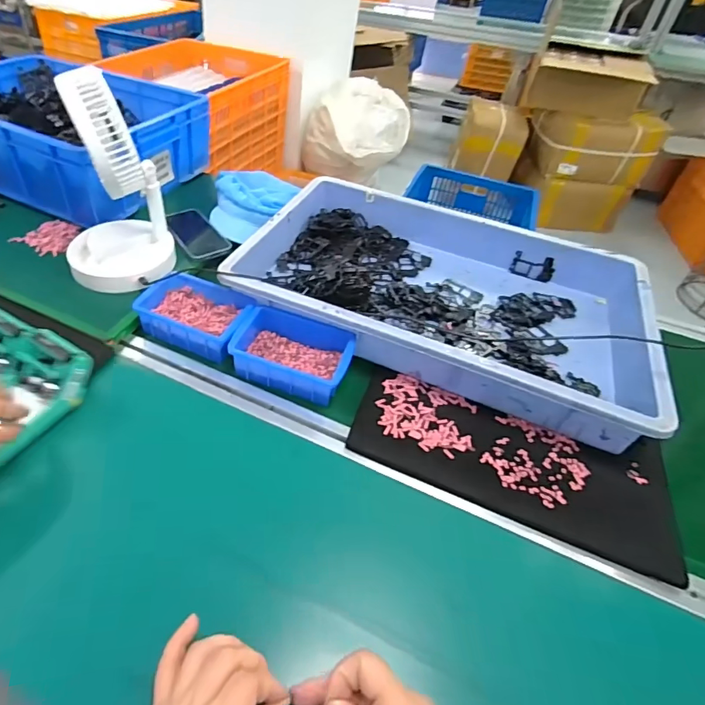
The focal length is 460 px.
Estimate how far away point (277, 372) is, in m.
0.591
